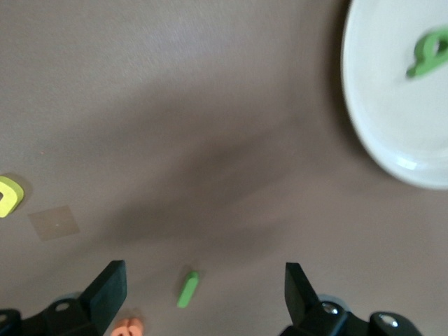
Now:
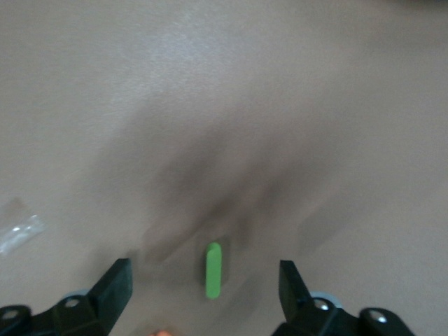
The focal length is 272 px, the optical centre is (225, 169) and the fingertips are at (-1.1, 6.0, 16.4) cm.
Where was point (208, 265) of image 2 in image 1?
[186, 287]
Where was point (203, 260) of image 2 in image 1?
[183, 283]
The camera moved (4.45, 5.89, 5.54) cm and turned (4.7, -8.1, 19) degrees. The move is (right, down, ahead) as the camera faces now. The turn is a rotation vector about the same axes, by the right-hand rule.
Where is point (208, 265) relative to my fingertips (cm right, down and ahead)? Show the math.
In image 1: (186, 287)
Lens distortion: small
With the camera's turn undone = (186, 287) rotated by (-4.7, 8.1, -19) degrees = (269, 314)
Parallax in x = 269 − 208 = 61 px
Pixels from centre = 269 − 225 = 44 px
Depth = (focal length × move right − pixels from centre × move ahead) ÷ parallax = (272 × 4.45 − 44 × 5.54) ÷ 61 = (1210.4 − 243.76) ÷ 61 = 966.64 ÷ 61 = 15.8 cm
Right of the camera = (x − centre x) × depth ÷ focal length = (208 − 225) × 15.8 ÷ 272 = -1.0 cm
Down from the camera = (y − centre y) × depth ÷ focal length = (265 − 169) × 15.8 ÷ 272 = 5.6 cm
Offset = (right, down, depth) − fingertips = (-1.0, 5.6, 15.8) − (-1.1, 6.0, 16.4) = (0.1, -0.4, -0.6) cm
Would closing now pinch that exact spot? yes
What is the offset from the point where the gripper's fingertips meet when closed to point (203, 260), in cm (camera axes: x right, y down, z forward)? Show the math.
In image 1: (183, 283)
Lens distortion: small
With the camera's turn undone = (183, 283) rotated by (-4.7, 8.1, -19) degrees = (265, 311)
Parallax in x = 265 − 203 = 62 px
Pixels from centre = 265 − 225 = 40 px
Depth = (focal length × move right − pixels from centre × move ahead) ÷ parallax = (272 × 4.45 − 40 × 5.54) ÷ 62 = (1210.4 − 221.6) ÷ 62 = 988.8 ÷ 62 = 15.9 cm
Right of the camera = (x − centre x) × depth ÷ focal length = (203 − 225) × 15.9 ÷ 272 = -1.3 cm
Down from the camera = (y − centre y) × depth ÷ focal length = (260 − 169) × 15.9 ÷ 272 = 5.3 cm
Offset = (right, down, depth) − fingertips = (-1.3, 5.3, 15.9) − (-1.1, 6.0, 16.4) = (-0.2, -0.7, -0.5) cm
Would closing now pinch that exact spot? yes
